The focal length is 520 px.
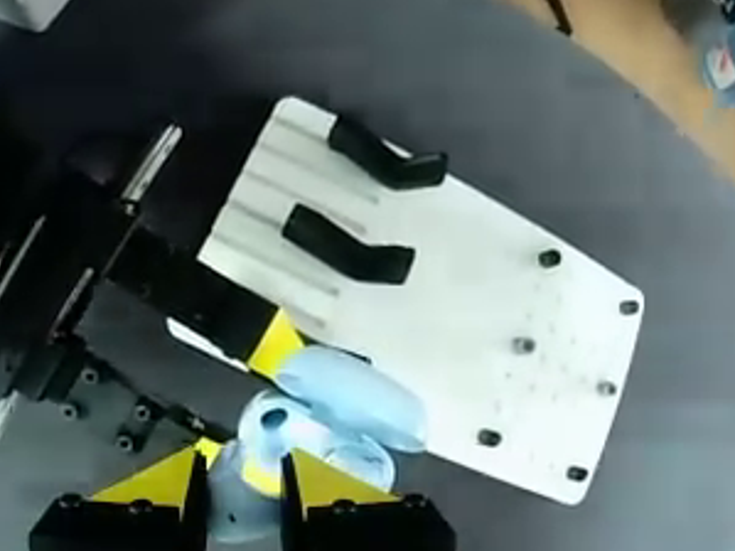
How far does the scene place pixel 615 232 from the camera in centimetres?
36.7

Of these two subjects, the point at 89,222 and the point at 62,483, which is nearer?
the point at 89,222

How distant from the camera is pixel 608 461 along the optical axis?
33.6 cm

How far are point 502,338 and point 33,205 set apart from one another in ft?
0.881

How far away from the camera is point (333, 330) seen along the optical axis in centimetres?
28.8

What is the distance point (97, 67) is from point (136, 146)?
66 millimetres

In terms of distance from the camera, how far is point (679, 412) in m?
0.364

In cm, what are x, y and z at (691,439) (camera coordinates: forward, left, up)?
(36.6, -28.4, -13.5)

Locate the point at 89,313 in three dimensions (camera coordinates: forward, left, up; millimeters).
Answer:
(258, 152, -22)

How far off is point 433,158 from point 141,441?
21.1 cm

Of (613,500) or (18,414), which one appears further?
(613,500)

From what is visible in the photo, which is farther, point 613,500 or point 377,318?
point 613,500

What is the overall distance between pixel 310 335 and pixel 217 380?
57 mm

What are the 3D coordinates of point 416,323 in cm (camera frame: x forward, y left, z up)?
(30.3, -2.9, -2.8)

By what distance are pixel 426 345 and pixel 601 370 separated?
0.138 m

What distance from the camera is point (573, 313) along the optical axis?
336 millimetres

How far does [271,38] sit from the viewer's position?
1.038 feet

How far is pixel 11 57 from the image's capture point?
26.5cm

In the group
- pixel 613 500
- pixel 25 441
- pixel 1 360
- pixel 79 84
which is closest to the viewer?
pixel 1 360

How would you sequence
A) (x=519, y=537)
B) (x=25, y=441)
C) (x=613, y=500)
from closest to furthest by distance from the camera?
(x=25, y=441) → (x=519, y=537) → (x=613, y=500)

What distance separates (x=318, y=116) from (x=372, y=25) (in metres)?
0.093

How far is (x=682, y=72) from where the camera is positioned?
1560mm

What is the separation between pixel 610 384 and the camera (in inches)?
12.86
